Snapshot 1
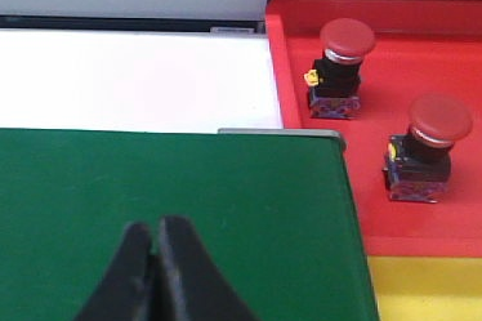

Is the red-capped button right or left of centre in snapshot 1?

Right.

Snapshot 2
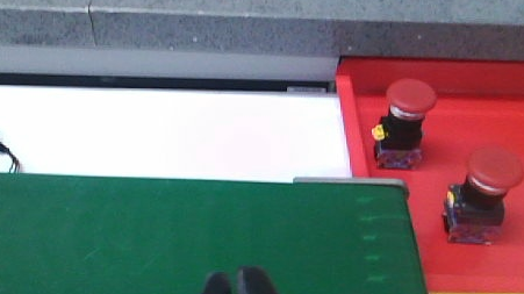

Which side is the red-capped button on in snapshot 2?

Right.

